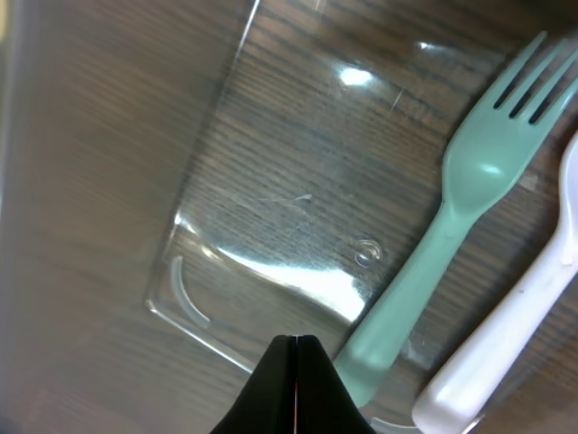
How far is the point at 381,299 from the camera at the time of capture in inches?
6.30

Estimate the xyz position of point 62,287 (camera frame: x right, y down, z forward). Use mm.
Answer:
(-124, 39, 213)

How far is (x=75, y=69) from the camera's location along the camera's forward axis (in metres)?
0.165

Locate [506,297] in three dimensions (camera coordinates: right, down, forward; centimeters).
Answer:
(8.1, 3.0, 14.4)

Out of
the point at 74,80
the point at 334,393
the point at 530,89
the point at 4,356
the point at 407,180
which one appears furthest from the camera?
the point at 4,356

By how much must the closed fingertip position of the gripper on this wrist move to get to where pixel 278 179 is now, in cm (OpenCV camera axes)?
(-0.4, -5.0, 6.2)

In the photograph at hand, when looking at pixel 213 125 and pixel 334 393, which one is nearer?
pixel 334 393

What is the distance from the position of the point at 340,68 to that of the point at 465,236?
7.7cm

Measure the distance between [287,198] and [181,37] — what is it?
0.074 meters

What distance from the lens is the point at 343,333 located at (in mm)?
174

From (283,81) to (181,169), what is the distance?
0.058m

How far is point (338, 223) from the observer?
157 millimetres

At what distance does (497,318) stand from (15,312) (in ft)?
0.843

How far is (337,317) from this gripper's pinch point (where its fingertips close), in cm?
8.0

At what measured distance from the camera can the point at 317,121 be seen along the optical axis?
14.5 centimetres

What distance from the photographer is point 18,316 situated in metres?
0.231

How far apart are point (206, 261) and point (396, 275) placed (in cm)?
8.5

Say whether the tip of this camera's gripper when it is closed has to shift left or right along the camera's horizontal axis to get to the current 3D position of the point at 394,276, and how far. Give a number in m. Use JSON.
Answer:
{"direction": "right", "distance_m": 0.043}

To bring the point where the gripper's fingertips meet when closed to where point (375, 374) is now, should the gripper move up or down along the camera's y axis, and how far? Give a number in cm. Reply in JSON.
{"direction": "down", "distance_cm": 3.5}

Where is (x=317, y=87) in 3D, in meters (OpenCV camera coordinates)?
(0.010, -0.047, 0.141)

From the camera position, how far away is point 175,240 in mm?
181

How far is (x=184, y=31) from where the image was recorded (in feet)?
0.483

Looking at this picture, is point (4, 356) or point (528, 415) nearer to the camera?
point (528, 415)

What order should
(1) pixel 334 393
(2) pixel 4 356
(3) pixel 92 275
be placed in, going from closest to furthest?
(1) pixel 334 393
(3) pixel 92 275
(2) pixel 4 356

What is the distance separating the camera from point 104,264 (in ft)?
0.651

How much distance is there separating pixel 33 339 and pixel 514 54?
0.282m

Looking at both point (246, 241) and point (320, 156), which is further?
point (246, 241)
